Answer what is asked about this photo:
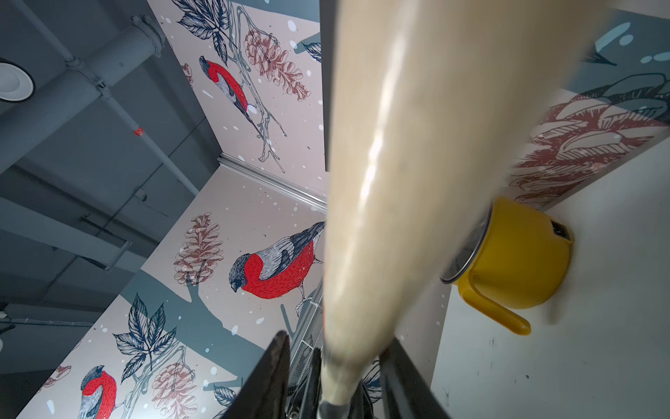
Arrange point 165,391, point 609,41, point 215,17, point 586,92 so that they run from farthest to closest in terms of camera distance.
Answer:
point 165,391, point 215,17, point 586,92, point 609,41

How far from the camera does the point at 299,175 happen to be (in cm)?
82.0

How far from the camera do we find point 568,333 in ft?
0.96

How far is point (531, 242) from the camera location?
0.34 m

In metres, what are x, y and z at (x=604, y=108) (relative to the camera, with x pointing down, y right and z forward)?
(-0.122, 0.361, 0.312)

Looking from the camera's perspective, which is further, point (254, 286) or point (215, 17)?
point (254, 286)

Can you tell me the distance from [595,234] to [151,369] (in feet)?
3.33

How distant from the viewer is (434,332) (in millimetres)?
707

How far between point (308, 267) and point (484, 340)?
51.0 cm

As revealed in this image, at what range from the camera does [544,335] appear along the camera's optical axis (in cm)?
32.4

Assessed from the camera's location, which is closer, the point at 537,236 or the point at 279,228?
the point at 537,236

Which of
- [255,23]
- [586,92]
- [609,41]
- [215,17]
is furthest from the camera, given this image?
[215,17]

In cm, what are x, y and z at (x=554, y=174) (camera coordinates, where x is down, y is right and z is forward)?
(-5.2, 38.6, 40.9)

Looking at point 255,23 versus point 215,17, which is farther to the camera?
point 215,17

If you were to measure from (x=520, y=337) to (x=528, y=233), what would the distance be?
15.7 cm

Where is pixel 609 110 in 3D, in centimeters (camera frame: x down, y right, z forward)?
(-11.9, 36.7, 31.1)

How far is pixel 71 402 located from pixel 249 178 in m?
0.77

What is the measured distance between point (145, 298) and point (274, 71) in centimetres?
76.0

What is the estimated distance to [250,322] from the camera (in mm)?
721

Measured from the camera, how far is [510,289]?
34.9 cm

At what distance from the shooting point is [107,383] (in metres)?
0.65

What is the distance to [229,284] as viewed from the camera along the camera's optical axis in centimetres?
77.0

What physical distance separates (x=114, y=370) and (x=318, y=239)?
675mm
